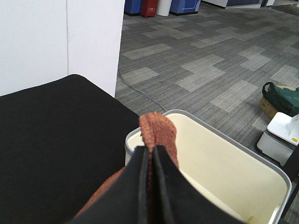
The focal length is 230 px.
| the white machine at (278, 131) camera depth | 1.85 m. |
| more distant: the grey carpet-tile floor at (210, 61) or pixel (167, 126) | The grey carpet-tile floor at (210, 61). |
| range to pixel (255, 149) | 2.00 m. |
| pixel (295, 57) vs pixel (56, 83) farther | Pixel (295, 57). |
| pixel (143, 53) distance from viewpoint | 3.39 m. |
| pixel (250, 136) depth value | 2.14 m. |
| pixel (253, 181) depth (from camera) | 0.61 m. |
